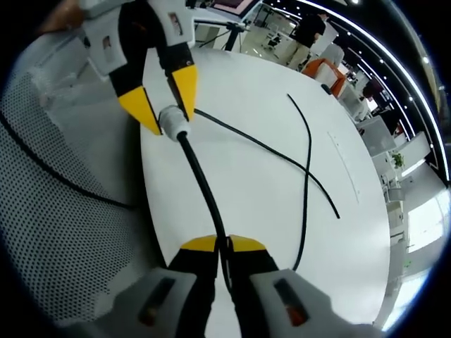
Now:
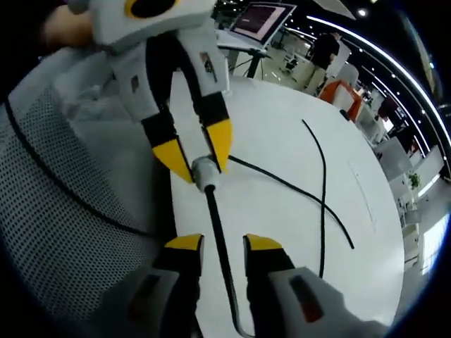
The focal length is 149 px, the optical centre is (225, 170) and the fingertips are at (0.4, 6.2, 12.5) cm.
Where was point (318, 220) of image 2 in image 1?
[301, 188]
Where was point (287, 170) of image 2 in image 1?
[269, 134]
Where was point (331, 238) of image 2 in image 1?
[315, 206]
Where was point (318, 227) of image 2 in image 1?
[300, 195]
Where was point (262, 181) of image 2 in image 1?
[239, 143]
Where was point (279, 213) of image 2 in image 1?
[258, 176]
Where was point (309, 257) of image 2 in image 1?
[291, 225]
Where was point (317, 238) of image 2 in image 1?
[299, 206]
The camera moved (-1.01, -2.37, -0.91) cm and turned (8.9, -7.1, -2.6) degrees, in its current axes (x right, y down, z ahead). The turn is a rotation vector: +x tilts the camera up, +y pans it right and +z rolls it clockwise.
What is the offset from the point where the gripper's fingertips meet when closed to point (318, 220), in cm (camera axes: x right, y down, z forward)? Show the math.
Same point in image 1: (301, 188)
Lens distortion: too large to triangulate
Estimated depth ≈ 24.9 cm
Right of the camera ≈ 19.1 cm
Down from the camera ≈ 10.2 cm
Offset = (right, down, depth) - fingertips = (19.1, 10.2, 24.9) - (0.4, 6.2, 12.5) = (18.7, 4.0, 12.4) cm
Is that point where the fingertips would close? no
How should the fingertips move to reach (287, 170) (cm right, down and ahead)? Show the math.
Same point in image 1: (269, 134)
Lens distortion: too large to triangulate
Estimated depth ≈ 30.0 cm
Right of the camera ≈ 13.3 cm
Down from the camera ≈ 0.0 cm
Offset = (right, down, depth) - fingertips = (13.3, 0.0, 30.0) - (0.4, 6.2, 12.5) = (12.9, -6.2, 17.5) cm
Is that point where the fingertips would close? no
